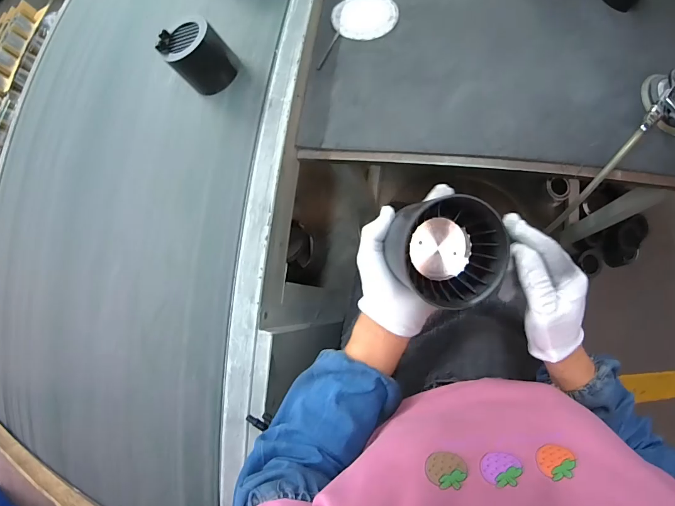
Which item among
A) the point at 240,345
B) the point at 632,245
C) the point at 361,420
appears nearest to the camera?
the point at 361,420

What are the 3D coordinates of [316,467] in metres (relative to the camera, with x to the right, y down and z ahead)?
(-0.021, 0.204, 0.326)

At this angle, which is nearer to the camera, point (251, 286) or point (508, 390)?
point (508, 390)

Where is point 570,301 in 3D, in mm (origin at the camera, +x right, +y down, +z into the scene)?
(191, 44, 276)

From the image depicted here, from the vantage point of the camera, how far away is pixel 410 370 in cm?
41.8

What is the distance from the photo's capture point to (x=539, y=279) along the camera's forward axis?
280 millimetres

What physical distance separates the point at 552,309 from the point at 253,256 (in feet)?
1.21

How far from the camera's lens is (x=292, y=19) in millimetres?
553

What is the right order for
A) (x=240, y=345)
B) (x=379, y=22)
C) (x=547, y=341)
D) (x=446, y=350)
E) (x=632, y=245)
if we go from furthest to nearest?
(x=632, y=245) → (x=379, y=22) → (x=240, y=345) → (x=446, y=350) → (x=547, y=341)

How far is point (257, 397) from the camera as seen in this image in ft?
1.58

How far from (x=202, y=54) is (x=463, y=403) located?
0.54 meters

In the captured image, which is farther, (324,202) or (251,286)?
(324,202)

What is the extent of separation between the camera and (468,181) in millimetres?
1252

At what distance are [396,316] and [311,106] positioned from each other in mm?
360

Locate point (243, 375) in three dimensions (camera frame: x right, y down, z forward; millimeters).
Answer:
(-124, 165, 489)

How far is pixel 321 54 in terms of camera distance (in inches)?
22.85

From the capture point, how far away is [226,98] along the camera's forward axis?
56.8cm

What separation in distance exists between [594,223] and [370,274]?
0.75 m

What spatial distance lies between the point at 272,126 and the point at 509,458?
1.620ft

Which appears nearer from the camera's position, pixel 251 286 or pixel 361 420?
pixel 361 420

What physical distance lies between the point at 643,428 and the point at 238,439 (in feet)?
1.64

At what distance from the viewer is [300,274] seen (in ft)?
3.81

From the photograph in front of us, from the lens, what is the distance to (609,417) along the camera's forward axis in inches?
10.81
